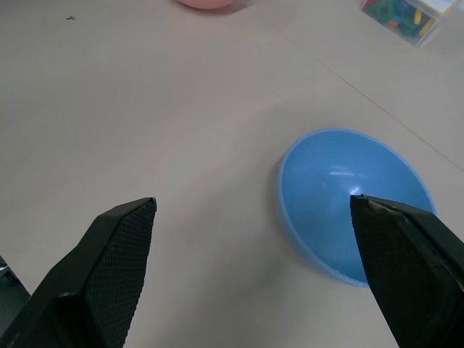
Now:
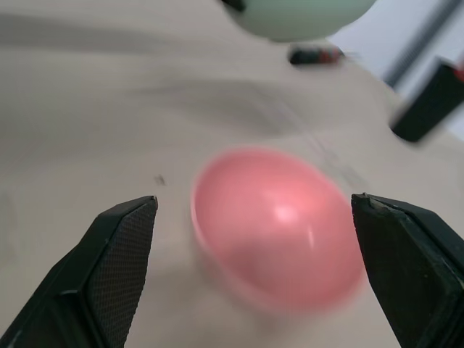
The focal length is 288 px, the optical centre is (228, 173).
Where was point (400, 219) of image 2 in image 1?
on the gripper
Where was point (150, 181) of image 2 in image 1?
[55, 23]
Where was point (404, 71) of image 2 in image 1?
out of view
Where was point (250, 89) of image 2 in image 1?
out of view
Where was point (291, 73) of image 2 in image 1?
out of view
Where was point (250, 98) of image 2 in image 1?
out of view
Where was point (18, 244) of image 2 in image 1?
out of view
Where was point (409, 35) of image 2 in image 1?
out of view
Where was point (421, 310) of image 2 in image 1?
on the gripper
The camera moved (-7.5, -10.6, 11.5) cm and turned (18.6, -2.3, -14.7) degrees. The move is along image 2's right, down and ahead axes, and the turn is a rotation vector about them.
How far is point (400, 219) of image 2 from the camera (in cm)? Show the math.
Match in image 1: it moves with the camera, so can't triangulate
Estimated depth ≈ 7.2 cm
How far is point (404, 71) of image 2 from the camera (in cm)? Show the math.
Match in image 1: out of view, so can't triangulate
Estimated depth ≈ 81.0 cm
